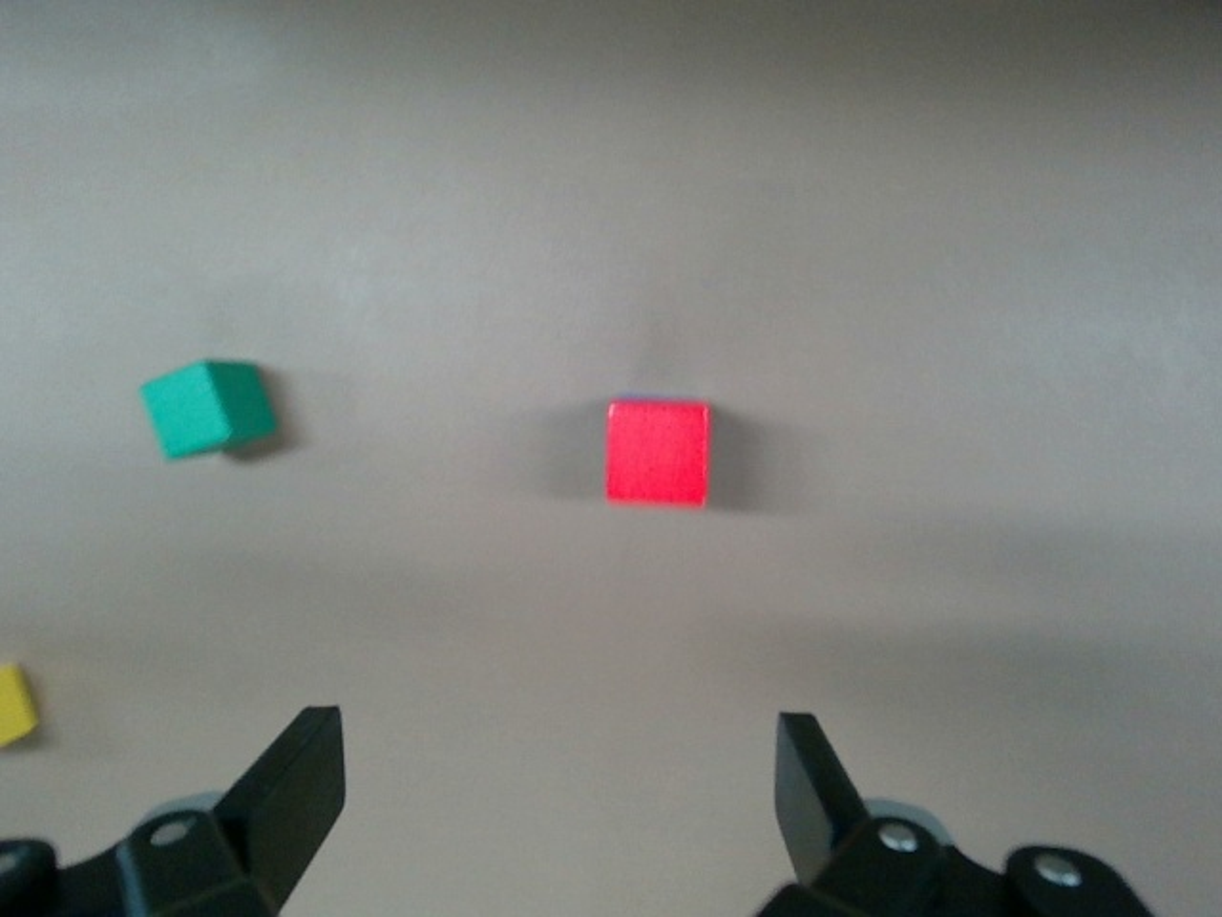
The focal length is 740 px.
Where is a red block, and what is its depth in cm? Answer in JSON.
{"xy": [659, 453], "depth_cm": 38.4}
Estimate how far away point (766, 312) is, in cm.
43.7
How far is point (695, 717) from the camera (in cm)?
46.9
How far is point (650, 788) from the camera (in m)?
0.48
